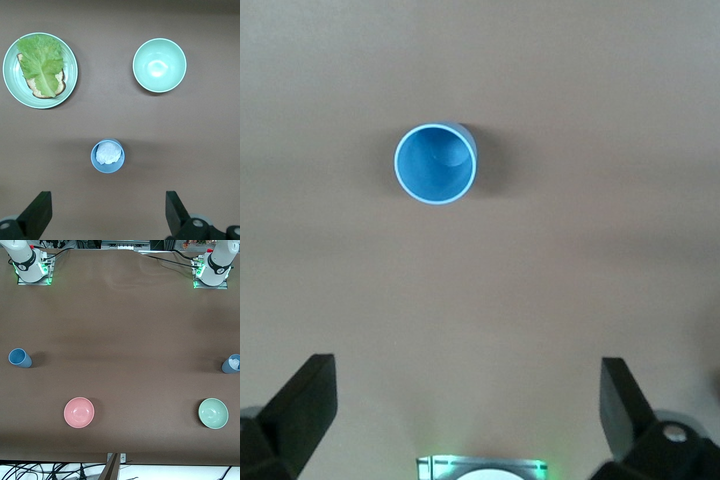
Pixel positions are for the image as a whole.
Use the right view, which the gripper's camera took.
Projected onto the approach axis, the distance from the fingertips to the upright sky-blue cup near (435, 164) comes to 15 in.
Relative to the gripper, the upright sky-blue cup near (435, 164) is on the left.
From the wrist cam's viewpoint, getting the tool on the upright sky-blue cup near (435, 164) means going up.
